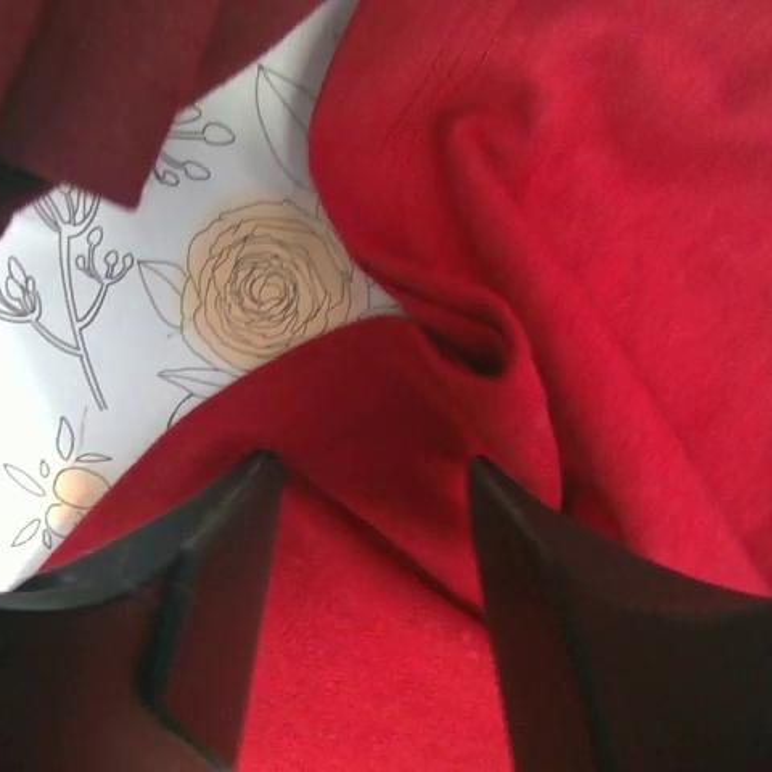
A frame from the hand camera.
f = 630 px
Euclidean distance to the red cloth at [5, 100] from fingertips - 10.6 cm
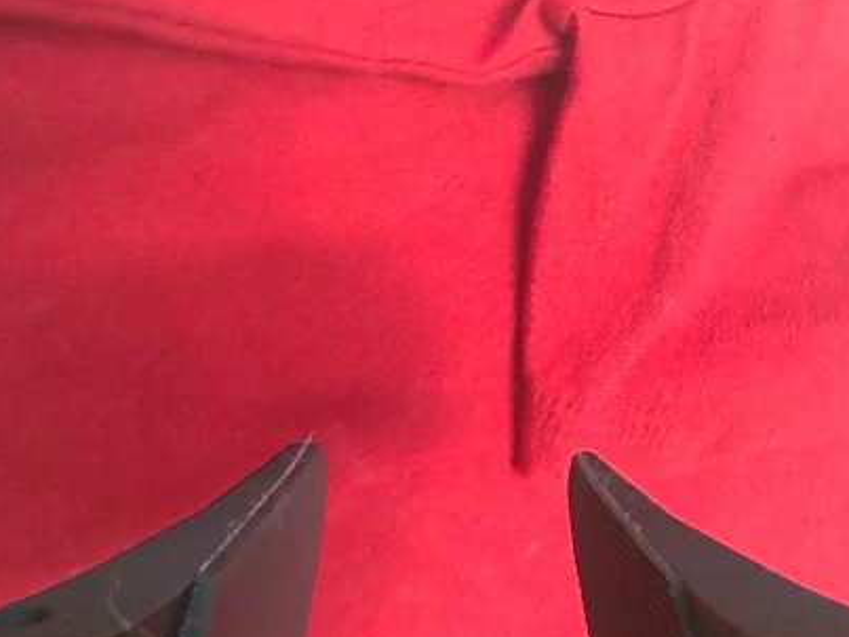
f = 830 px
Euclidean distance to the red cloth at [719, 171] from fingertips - 9.4 cm
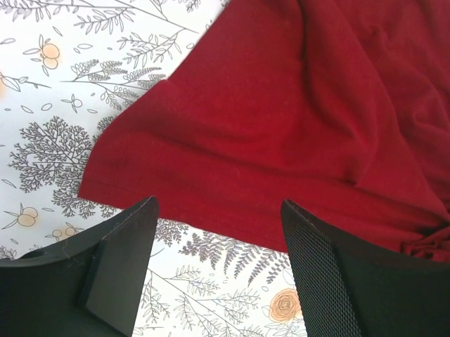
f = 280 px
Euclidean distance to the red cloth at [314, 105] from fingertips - 14.6 cm
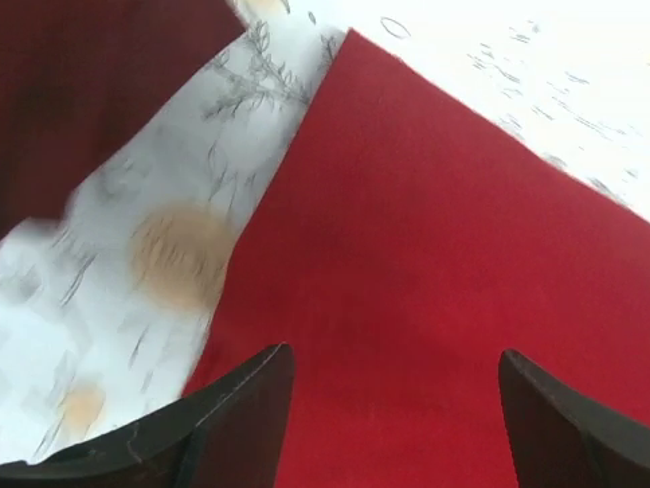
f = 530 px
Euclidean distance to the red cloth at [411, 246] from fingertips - 6.0 cm
